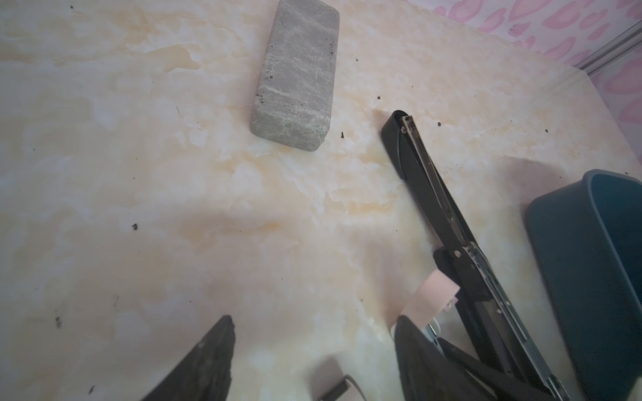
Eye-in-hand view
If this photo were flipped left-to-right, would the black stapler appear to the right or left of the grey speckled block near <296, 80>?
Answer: left
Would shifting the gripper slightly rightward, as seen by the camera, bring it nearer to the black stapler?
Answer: yes
